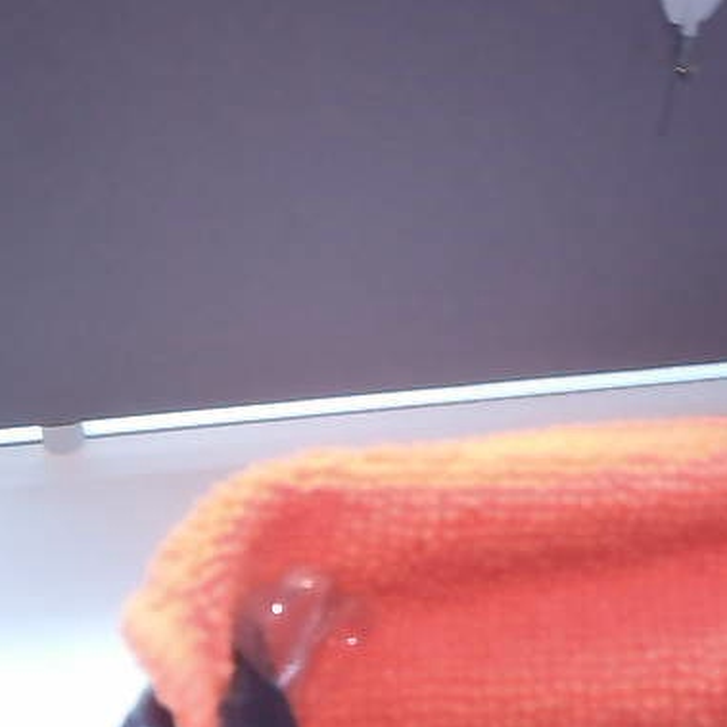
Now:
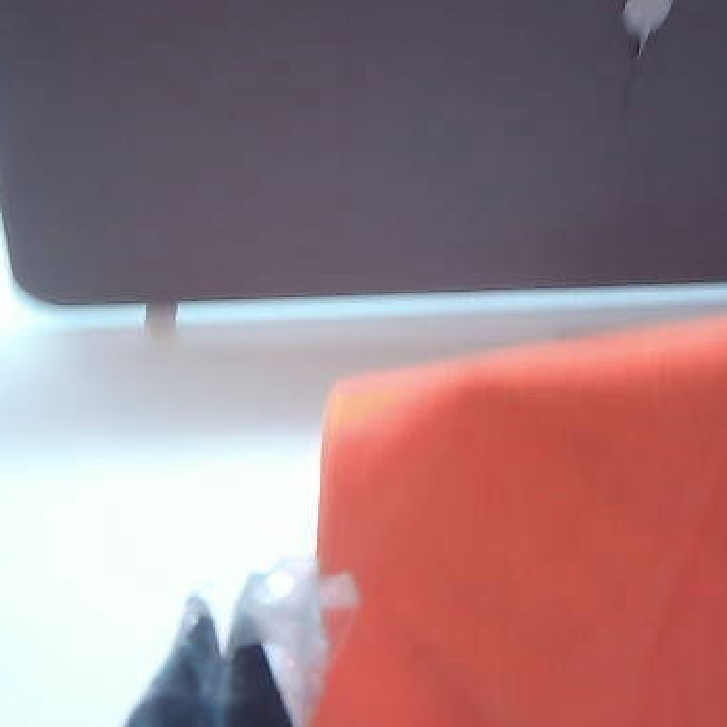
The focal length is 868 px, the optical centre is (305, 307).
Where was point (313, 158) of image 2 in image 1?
[246, 217]
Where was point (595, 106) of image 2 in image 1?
[624, 129]
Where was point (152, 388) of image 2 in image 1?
[44, 537]
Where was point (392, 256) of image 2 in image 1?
[363, 336]
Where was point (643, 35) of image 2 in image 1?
[689, 29]
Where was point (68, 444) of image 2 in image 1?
out of view
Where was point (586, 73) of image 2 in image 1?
[610, 86]
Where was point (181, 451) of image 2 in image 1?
[75, 638]
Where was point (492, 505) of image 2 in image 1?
out of view
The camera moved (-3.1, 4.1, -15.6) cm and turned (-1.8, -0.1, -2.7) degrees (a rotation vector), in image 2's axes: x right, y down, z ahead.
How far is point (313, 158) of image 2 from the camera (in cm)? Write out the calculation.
Match in image 1: (246, 217)
Lens distortion: small
With the camera's turn undone = (246, 217) rotated by (1.8, 0.1, 2.7) degrees = (252, 187)
Disparity in x = 252 - 313 = -61 px
Pixels from centre = 252 - 305 = -53 px
Depth = (focal length · move right - pixels from centre · move ahead) / disparity = (868 · (-3.1) - (-53) · (-15.6)) / (-61) = (-2690.8 - 826.8) / (-61) = -3517.6 / (-61) = 57.7 cm
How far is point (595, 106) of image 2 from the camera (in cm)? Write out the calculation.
Match in image 1: (624, 129)
Lens distortion: small
With the camera's turn undone = (624, 129) rotated by (1.8, 0.1, 2.7) degrees = (637, 116)
Disparity in x = 637 - 595 = 42 px
Pixels from centre = 637 - 305 = 332 px
Depth = (focal length · move right - pixels from centre · move ahead) / disparity = (868 · (-3.1) - 332 · (-15.6)) / 42 = (-2690.8 - (-5179.2)) / 42 = 2488.4 / 42 = 59.2 cm
